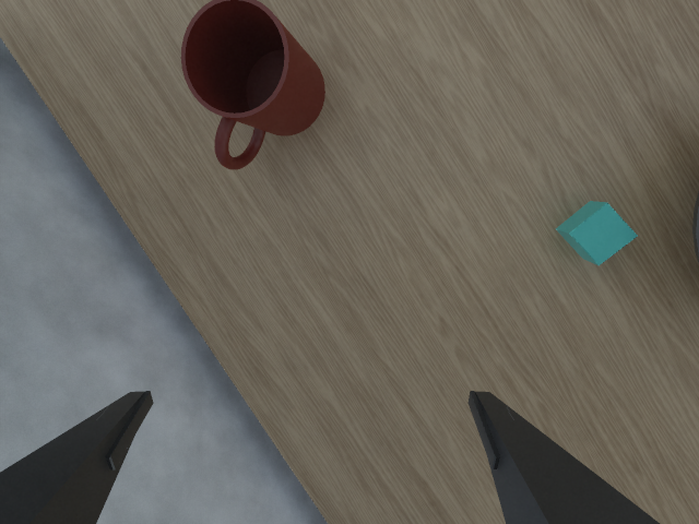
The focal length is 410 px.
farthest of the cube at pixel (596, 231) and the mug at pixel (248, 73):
the mug
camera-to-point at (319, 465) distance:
425 millimetres
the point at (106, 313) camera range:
363 millimetres
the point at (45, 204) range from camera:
369 millimetres
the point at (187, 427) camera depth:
373 millimetres
